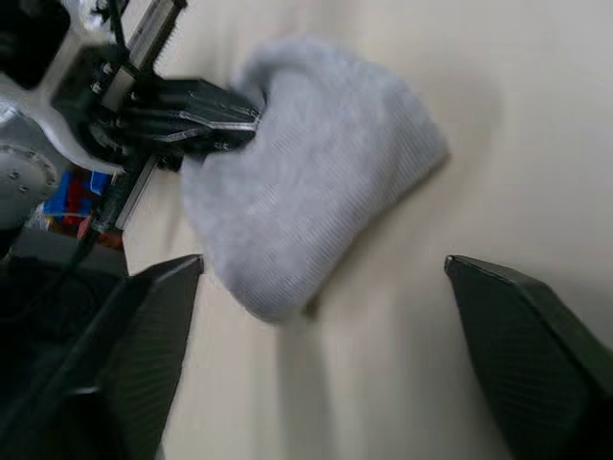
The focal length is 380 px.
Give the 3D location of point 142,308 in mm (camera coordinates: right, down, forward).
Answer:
(-29, 14, 66)

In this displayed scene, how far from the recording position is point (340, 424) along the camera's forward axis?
11.7 centimetres

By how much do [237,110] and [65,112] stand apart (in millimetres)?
74

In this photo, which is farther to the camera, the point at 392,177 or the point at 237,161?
the point at 237,161

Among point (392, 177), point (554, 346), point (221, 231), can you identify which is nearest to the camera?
point (554, 346)

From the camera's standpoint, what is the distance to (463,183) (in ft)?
0.354

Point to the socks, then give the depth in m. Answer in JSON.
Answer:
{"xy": [316, 193], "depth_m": 0.113}

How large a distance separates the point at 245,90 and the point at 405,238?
0.092 m

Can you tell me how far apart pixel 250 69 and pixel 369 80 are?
6.6cm

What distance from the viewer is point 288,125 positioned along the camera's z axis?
132mm

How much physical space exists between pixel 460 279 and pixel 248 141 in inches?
3.94

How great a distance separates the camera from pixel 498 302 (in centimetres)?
7.6

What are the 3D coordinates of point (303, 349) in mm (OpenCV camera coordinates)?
(-2, 44, 135)

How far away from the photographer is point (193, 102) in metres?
0.162

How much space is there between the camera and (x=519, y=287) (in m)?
0.070

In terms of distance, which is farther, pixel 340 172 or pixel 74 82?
pixel 74 82

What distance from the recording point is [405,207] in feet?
0.385

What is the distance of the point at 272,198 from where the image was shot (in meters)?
0.128
